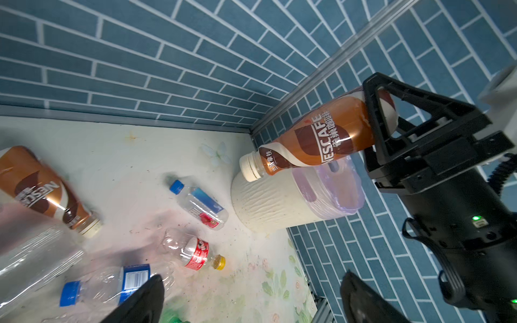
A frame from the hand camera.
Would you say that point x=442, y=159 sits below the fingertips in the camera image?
no
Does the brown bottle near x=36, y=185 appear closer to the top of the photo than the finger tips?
yes
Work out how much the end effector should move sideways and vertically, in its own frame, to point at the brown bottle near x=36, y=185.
322 mm to the left, 44 mm down
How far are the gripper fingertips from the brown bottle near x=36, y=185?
around 372 mm
